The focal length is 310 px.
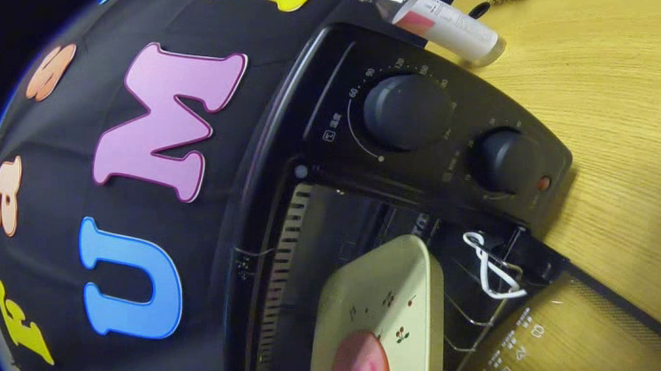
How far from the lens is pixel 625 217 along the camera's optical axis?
13.5cm

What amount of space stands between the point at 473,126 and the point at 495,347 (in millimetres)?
209

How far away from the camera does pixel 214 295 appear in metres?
0.691

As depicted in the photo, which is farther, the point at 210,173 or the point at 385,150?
the point at 210,173

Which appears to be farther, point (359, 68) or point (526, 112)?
point (526, 112)

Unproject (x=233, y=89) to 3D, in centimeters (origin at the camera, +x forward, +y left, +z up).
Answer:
(64.2, 22.5, 24.8)

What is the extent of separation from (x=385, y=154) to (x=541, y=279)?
122 mm

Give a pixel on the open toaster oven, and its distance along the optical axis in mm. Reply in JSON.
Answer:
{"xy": [418, 155], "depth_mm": 133}

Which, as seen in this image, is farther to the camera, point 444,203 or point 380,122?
point 444,203

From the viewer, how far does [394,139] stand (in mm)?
121

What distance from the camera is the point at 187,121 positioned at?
2.080ft

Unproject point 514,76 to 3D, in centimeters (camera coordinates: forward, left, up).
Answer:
(28.0, -18.0, 14.7)

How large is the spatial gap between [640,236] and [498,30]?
35.7 centimetres

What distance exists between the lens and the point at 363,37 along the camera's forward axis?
0.117 metres

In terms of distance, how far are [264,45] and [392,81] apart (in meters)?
0.642

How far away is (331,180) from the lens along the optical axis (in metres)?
0.127

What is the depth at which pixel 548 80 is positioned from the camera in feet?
0.762

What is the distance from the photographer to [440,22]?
0.970 ft
